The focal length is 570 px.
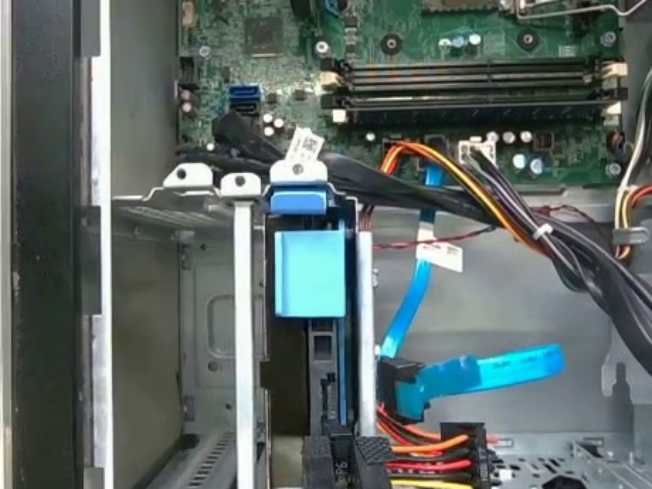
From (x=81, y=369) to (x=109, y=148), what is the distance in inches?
2.55

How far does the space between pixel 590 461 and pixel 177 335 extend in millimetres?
234

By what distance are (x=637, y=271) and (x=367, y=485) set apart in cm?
21.2

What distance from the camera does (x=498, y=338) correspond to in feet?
1.069

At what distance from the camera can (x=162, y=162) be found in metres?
0.276

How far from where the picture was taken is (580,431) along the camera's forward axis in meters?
0.323

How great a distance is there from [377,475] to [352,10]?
26.1cm

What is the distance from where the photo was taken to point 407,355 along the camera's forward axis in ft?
1.070

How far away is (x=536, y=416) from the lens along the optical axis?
12.76 inches

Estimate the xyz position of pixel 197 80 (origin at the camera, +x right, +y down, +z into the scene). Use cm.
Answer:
(-7.1, -9.1, 30.9)

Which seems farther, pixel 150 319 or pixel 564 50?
pixel 564 50

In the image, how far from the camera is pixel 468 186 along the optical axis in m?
0.260

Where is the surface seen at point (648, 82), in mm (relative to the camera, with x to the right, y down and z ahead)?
(172, -86, 304)

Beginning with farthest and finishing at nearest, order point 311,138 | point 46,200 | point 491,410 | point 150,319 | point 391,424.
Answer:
point 491,410 > point 150,319 > point 311,138 > point 391,424 > point 46,200

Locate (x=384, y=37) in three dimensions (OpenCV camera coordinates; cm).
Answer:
(3.2, -11.5, 31.3)

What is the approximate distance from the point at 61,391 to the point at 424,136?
21.0 centimetres

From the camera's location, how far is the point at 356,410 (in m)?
0.182

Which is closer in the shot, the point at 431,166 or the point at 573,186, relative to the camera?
the point at 431,166

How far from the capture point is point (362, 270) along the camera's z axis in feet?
0.599

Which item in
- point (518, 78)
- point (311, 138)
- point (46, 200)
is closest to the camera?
point (46, 200)

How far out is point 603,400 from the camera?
32.2cm

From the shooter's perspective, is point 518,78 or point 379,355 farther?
point 518,78

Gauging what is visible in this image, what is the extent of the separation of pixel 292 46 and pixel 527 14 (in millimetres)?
130
